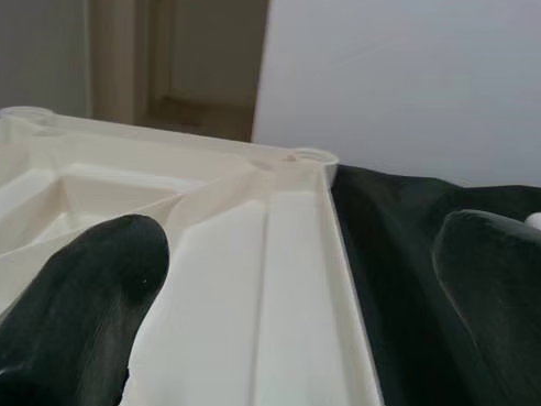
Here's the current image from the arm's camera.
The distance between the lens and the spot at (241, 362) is 202 mm.
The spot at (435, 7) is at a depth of 557 mm.
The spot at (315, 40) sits 577 mm from the camera.
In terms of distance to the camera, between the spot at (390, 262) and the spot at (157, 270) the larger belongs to the spot at (390, 262).
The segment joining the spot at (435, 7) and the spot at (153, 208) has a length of 446 mm.
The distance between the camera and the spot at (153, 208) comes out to 329 mm.
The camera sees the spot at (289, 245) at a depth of 310 mm.
